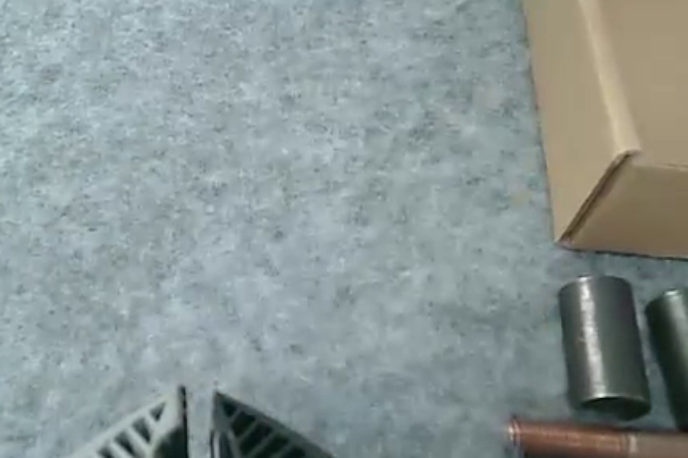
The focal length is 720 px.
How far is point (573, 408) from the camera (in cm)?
17.8
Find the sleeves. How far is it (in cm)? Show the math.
Position in the image: (603, 346)
Edges: (597, 277), (610, 414)
Size in the image = sqrt((610 - 597)**2 + (414 - 277)**2) = 138 px
Actual size ~ 3.4 cm
Distance = focal length * actual size / size in the image = 720 * 3.4 / 138 = 17.7 cm
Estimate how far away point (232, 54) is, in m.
0.24
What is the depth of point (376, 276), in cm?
19.8
